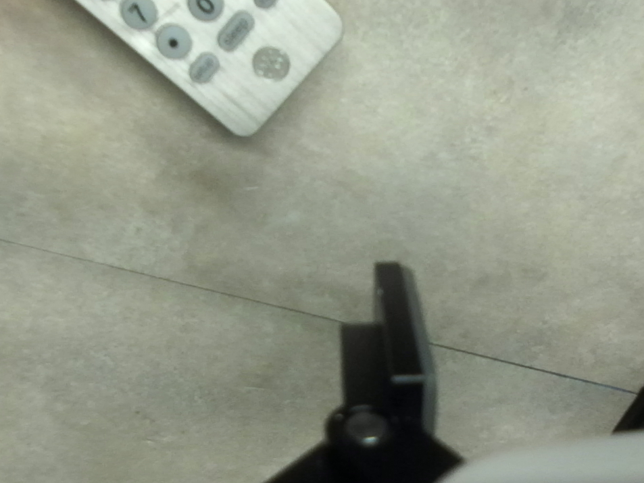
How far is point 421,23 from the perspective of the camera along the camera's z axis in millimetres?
239

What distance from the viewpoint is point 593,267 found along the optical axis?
0.29 metres

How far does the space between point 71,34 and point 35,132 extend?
0.04 meters

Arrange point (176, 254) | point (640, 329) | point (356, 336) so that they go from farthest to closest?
point (640, 329) > point (176, 254) > point (356, 336)

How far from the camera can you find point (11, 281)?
27.4 centimetres

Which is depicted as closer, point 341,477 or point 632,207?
point 341,477

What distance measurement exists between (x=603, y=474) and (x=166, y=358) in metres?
0.24

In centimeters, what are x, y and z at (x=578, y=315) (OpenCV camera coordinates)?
(10.9, 3.1, 30.4)

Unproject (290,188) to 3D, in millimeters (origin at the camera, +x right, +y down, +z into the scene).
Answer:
(-11, -19, 265)

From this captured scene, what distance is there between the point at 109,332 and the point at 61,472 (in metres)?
0.08

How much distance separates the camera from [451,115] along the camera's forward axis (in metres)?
0.26

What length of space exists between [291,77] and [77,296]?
0.410ft

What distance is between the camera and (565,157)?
26.6cm

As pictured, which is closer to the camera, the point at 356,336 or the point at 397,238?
the point at 356,336

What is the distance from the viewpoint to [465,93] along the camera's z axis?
252 millimetres

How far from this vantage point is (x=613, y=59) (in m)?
0.25

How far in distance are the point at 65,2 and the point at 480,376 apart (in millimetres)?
217

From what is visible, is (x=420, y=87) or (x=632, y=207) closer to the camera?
(x=420, y=87)

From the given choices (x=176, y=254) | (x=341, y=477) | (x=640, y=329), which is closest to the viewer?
(x=341, y=477)

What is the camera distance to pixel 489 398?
1.057 feet

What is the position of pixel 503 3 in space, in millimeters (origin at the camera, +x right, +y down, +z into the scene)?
(59, -77, 237)

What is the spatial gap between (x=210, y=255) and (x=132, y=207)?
0.03m

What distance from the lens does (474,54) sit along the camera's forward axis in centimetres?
24.5
